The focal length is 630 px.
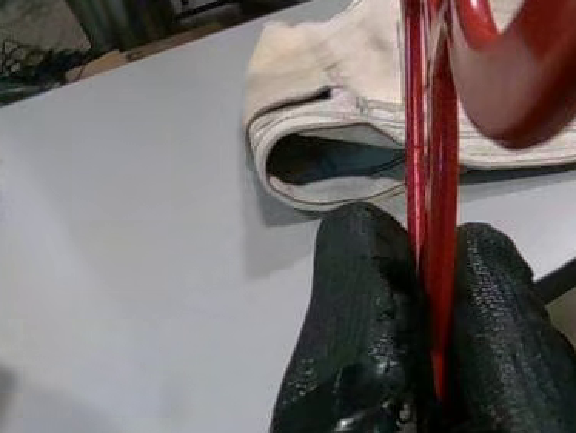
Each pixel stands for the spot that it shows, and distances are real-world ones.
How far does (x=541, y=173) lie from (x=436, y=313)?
0.281 meters

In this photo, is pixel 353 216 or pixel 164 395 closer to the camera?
pixel 353 216

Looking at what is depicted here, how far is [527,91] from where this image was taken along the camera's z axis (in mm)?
50

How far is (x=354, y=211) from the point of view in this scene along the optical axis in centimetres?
8.5

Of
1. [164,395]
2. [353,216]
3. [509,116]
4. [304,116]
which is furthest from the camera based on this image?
[304,116]

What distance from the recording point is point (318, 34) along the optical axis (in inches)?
24.04

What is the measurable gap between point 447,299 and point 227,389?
19.7 centimetres

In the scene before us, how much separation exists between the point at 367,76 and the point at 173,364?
26.7 centimetres

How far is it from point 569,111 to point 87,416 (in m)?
0.253

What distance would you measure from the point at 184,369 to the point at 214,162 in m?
0.212

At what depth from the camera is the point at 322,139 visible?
39.1cm

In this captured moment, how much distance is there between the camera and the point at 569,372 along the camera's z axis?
0.060 meters

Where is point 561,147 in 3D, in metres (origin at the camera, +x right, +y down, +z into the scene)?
(0.150, -0.038, 0.322)

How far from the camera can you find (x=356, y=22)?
21.64 inches

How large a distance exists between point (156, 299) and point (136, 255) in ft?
0.175

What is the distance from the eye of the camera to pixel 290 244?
0.334 m

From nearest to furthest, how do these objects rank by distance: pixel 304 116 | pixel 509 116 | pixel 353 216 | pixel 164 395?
1. pixel 509 116
2. pixel 353 216
3. pixel 164 395
4. pixel 304 116

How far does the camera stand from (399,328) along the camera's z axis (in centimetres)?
6.3

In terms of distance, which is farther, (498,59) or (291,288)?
(291,288)

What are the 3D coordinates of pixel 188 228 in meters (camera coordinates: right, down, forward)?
(-0.058, 0.007, 0.378)

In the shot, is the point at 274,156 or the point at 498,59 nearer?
the point at 498,59

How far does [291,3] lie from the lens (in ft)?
2.931

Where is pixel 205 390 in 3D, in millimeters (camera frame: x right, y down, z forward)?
(-32, 69, 257)
